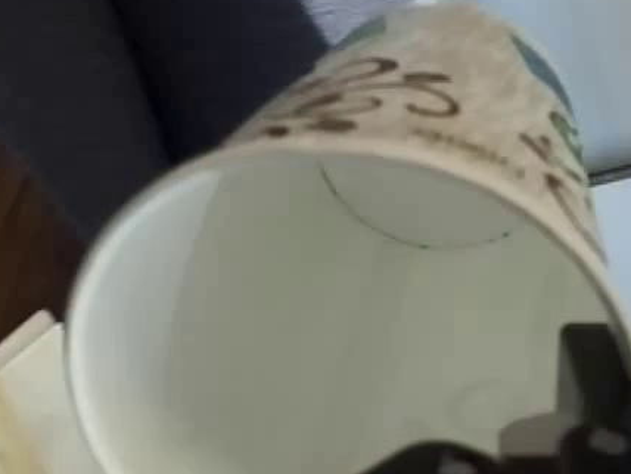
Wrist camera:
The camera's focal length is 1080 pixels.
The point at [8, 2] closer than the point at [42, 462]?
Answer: nope
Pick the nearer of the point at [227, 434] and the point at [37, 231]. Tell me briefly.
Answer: It's the point at [227, 434].
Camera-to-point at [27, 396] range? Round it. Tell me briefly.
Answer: The point at [27, 396] sits about 41 cm away.
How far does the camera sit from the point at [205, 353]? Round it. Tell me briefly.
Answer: 19 cm.
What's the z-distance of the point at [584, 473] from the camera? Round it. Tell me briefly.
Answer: I'd say 12 cm.
